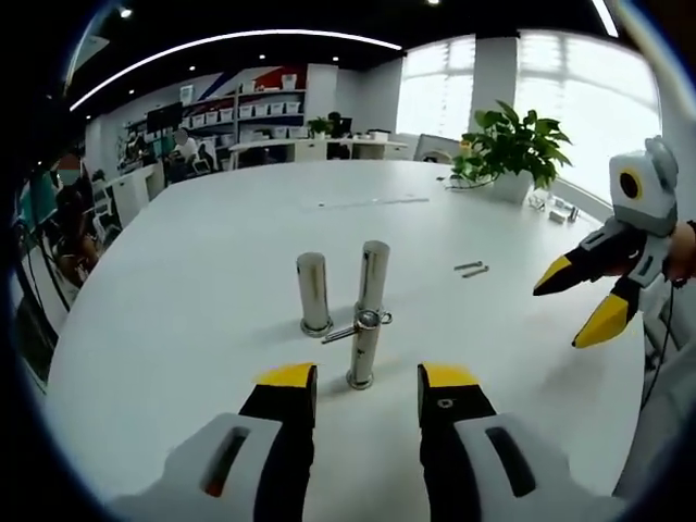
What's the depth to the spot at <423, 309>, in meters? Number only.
0.208
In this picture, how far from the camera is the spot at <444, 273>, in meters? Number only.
0.261
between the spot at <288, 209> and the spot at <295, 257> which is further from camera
spot at <288, 209>
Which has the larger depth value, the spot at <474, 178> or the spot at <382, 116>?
spot at <382, 116>
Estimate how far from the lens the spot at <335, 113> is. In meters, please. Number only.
3.335
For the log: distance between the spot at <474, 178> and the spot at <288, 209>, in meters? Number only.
0.520
